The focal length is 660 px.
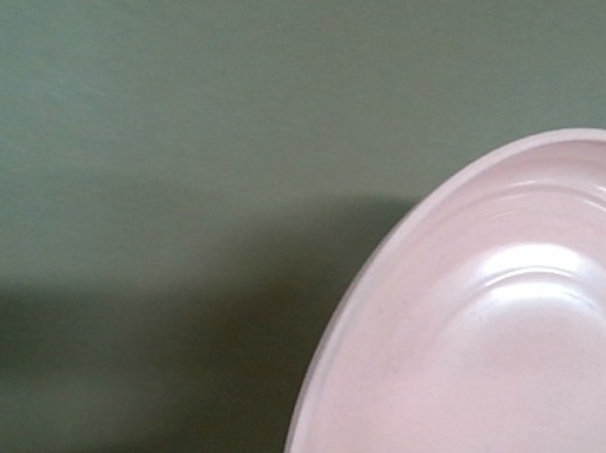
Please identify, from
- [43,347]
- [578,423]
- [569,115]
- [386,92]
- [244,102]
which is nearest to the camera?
[578,423]

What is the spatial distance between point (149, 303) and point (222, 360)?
0.116 ft

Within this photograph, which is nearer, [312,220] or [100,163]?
[100,163]

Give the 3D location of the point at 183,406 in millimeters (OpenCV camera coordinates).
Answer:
(-44, 66, 237)

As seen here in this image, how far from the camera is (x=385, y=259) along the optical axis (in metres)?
0.159

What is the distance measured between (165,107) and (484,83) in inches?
5.58

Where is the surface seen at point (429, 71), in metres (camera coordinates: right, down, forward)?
(0.053, -0.064, 0.276)

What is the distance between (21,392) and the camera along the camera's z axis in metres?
0.214

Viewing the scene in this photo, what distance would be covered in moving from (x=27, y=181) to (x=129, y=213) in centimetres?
3.3

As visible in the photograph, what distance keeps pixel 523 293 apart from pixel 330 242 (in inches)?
3.63

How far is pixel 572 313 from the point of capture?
193 millimetres

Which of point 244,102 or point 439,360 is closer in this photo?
point 439,360

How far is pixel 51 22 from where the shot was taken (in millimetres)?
214

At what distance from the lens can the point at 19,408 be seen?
8.40 inches

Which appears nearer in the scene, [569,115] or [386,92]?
[386,92]

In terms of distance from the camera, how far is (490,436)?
18.3 centimetres

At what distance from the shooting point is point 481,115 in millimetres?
289

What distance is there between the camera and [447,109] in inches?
11.08

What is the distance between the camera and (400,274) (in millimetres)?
166

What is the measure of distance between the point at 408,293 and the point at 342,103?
0.113 m

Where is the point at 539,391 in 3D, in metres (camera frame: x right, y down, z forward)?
(0.070, 0.049, 0.190)

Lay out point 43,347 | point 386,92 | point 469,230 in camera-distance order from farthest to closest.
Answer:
1. point 386,92
2. point 43,347
3. point 469,230

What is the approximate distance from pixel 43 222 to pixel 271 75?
96mm
